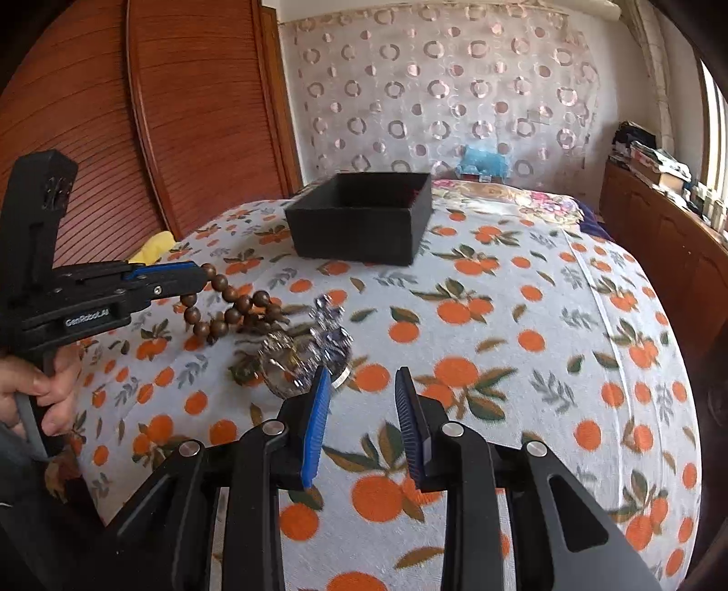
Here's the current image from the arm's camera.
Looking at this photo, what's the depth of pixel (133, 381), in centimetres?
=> 18.2 centimetres.
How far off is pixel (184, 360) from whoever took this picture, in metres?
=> I'd say 0.197 metres.
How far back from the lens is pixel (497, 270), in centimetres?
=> It's about 23.7 centimetres away.
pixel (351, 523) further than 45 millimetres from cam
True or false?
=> True.
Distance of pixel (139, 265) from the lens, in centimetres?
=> Its depth is about 15.3 centimetres.
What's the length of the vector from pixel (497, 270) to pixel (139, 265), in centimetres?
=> Somewhere around 29.7 centimetres.
